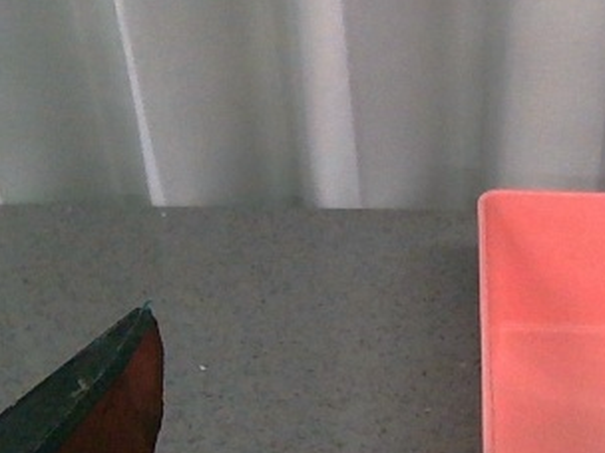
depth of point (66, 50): 66.1 cm
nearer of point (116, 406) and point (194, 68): Point (116, 406)
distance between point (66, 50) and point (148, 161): 11.1 cm
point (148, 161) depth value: 67.8 cm
